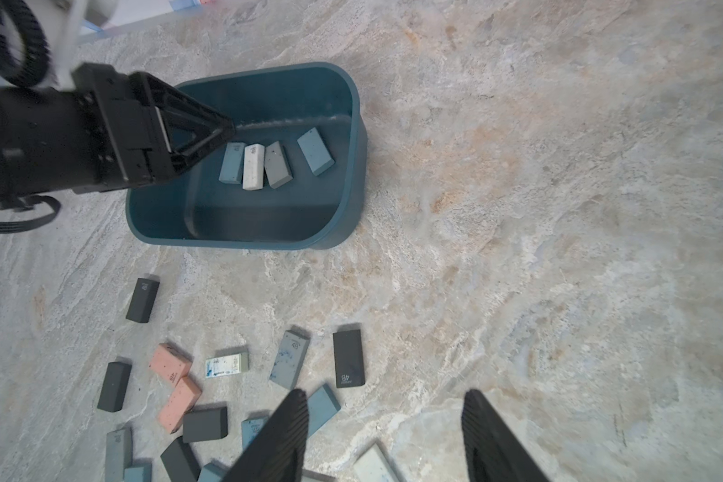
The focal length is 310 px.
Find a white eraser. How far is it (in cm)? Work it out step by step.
Location: (253, 166)
Opposite edges: (252, 190), (254, 143)
Span in pixels = √((254 - 252)² + (190 - 143)²) = 47 px
Actual span ≈ 4.9 cm
Depth = focal length · actual span / span in pixels = 310 · 4.9 / 47 = 32.3 cm
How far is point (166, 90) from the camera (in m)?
0.219
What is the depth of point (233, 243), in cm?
26.5
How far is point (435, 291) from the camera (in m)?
0.277
